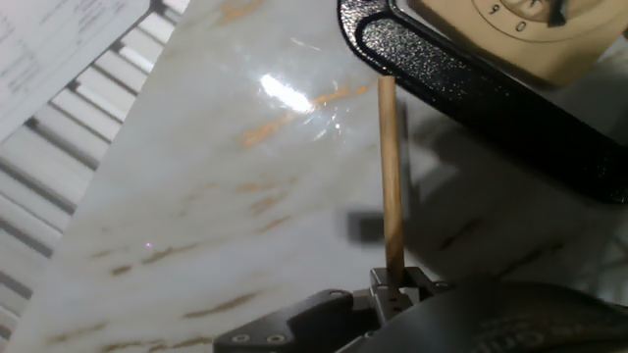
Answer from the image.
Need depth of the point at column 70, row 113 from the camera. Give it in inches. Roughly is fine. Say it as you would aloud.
Fifteen inches
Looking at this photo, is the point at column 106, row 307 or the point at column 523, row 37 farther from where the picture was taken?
The point at column 106, row 307
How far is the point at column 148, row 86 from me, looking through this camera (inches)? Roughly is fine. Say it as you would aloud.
Fourteen inches
